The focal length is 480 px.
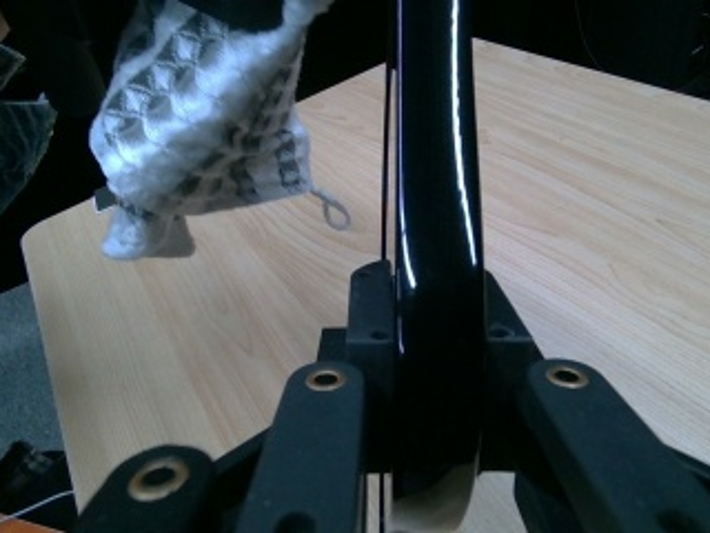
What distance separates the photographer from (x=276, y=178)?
0.567 feet

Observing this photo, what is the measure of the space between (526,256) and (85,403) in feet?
1.05

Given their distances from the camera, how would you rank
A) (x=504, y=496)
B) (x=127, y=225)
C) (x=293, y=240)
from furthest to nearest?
(x=293, y=240)
(x=504, y=496)
(x=127, y=225)

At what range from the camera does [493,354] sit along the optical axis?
3.16 inches

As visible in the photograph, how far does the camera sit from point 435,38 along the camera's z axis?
0.08m

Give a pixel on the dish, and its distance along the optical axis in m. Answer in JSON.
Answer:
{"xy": [435, 167], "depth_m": 0.080}

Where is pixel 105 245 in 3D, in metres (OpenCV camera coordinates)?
(-0.084, -0.007, 0.166)

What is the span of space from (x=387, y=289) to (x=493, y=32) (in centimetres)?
161.4

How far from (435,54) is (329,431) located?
0.211ft

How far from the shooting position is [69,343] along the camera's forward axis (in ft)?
1.22

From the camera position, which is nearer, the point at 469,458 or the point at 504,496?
the point at 469,458

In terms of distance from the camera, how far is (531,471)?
69 mm

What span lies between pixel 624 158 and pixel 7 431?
4.512ft

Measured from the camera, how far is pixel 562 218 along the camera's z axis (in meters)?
0.36

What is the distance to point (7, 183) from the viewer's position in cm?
25.1

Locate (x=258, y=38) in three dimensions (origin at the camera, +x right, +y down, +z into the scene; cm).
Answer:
(-2.5, -5.9, 12.6)

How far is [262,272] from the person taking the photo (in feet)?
1.27
